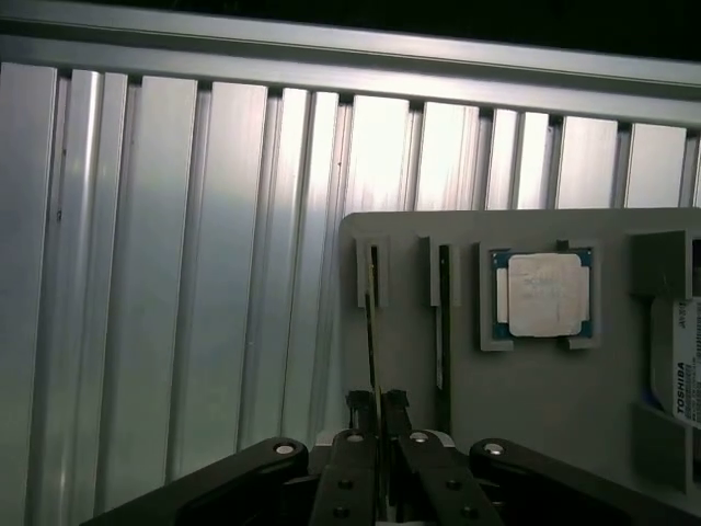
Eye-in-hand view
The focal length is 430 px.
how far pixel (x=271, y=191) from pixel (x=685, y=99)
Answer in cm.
24.3 cm

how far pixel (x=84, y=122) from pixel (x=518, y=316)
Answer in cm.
26.3 cm

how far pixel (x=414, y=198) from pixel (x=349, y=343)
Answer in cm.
8.8 cm

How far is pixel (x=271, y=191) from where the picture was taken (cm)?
24.5 cm

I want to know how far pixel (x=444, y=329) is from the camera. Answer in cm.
21.9 cm

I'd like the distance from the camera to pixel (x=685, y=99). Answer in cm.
24.5 cm

